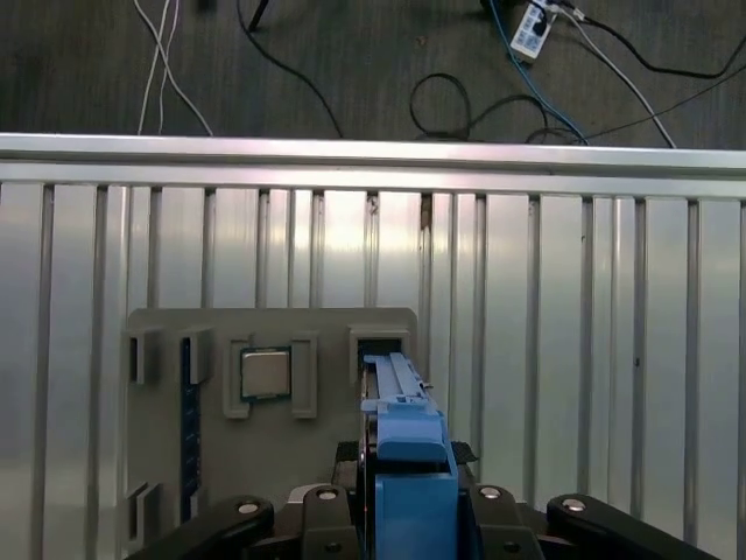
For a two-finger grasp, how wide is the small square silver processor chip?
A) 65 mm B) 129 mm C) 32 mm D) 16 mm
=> C)
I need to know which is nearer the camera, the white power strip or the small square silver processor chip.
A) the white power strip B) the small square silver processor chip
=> B)
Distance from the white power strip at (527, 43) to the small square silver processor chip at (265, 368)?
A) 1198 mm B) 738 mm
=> A)
